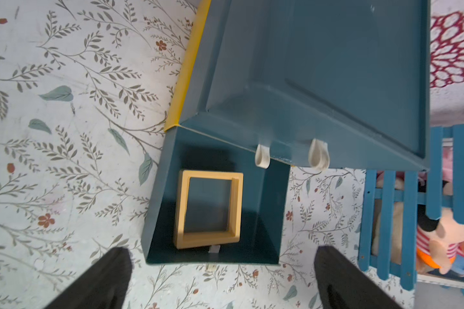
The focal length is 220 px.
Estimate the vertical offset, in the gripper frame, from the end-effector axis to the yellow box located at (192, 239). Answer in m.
0.155 metres down
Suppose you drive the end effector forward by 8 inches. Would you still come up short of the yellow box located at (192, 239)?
no
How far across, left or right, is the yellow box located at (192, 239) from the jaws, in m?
0.047 metres left
